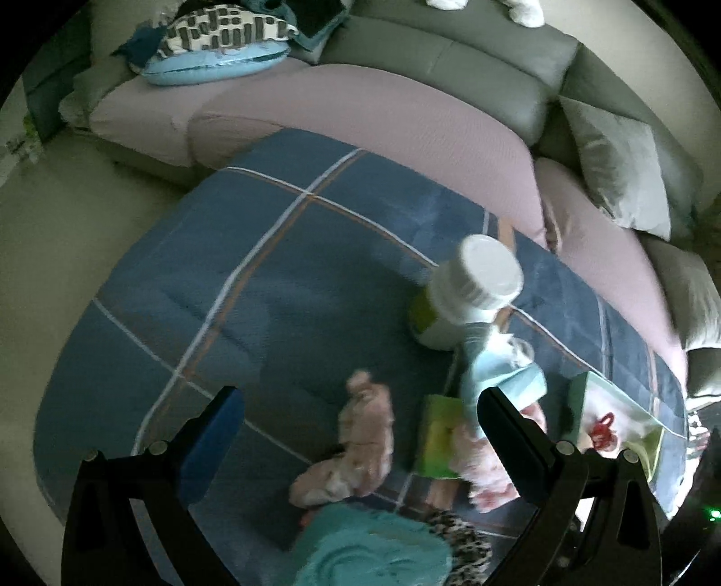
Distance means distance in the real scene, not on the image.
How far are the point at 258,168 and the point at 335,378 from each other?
24.9cm

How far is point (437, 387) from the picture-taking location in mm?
214

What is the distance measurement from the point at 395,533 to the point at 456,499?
0.354 feet

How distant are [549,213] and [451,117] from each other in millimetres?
297

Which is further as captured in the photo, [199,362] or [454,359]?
[454,359]

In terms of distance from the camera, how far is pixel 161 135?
0.461 metres

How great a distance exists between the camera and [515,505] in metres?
0.174

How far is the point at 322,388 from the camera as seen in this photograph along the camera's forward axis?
19.7cm

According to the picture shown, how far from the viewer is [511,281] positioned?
156mm

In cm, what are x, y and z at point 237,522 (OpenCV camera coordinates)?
(-8.5, 14.9, 13.8)

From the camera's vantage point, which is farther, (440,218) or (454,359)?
(440,218)

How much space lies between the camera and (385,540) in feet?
0.311

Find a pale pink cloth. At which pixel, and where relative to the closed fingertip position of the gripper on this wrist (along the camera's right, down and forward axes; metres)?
(365, 432), offset (0.004, 0.038, 0.023)

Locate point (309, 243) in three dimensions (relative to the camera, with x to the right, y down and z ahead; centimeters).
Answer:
(-4.4, -6.0, 24.1)

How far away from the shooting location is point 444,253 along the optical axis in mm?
276

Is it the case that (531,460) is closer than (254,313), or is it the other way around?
(531,460)

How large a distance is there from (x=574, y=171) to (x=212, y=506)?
1030 millimetres

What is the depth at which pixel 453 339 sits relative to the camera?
0.665ft
